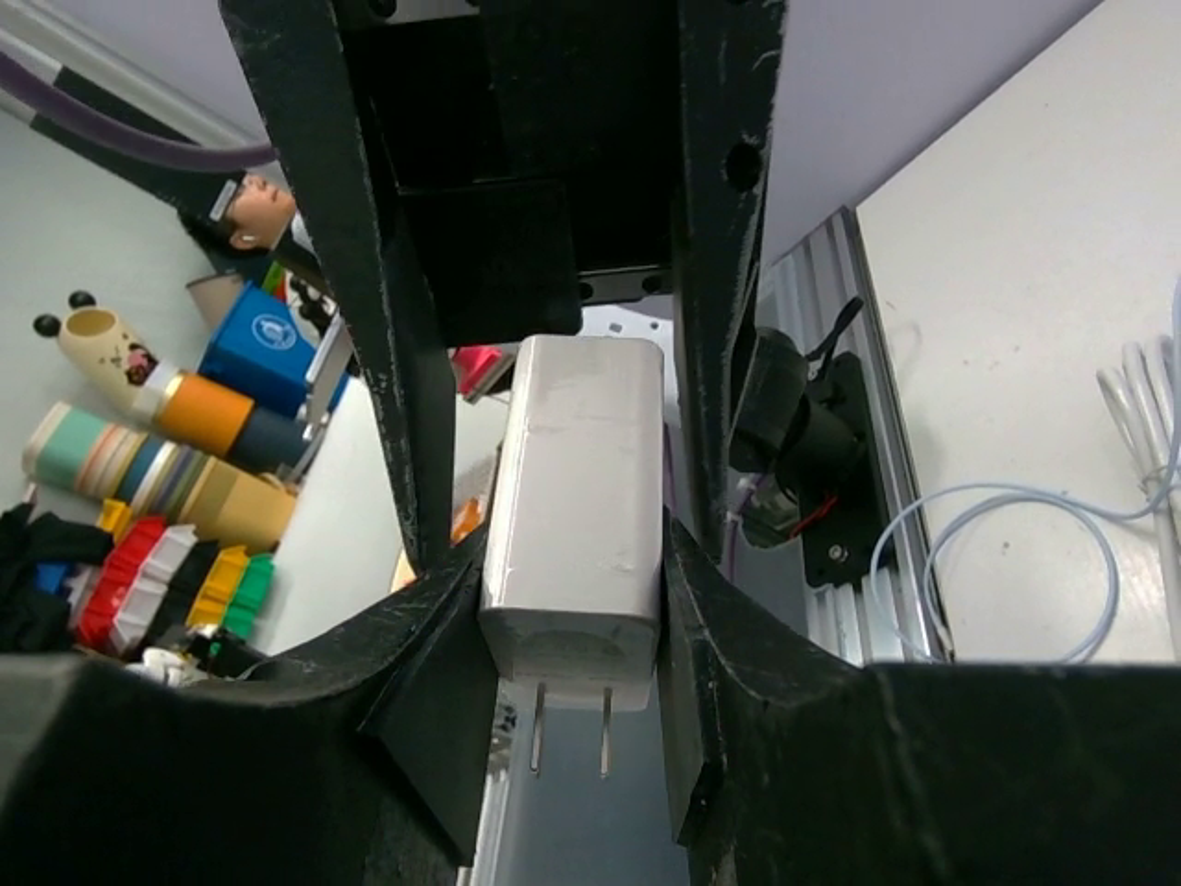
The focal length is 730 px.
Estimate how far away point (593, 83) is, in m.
0.143
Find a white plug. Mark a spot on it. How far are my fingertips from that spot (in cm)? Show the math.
Where the fingertips would meet: at (579, 529), depth ≈ 14.9 cm
White plug: at (572, 562), depth ≈ 11.2 cm
Forward = object depth - fingertip depth = 11.2 - 14.9 = -3.7 cm
Right of the fingertips ≈ 0.0 cm
Down from the fingertips ≈ 0.0 cm
Straight-line distance = √(forward² + right² + down²) = √((-3.7)² + 0.0² + 0.0²) = 3.7 cm
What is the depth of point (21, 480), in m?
2.113
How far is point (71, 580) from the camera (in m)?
1.877
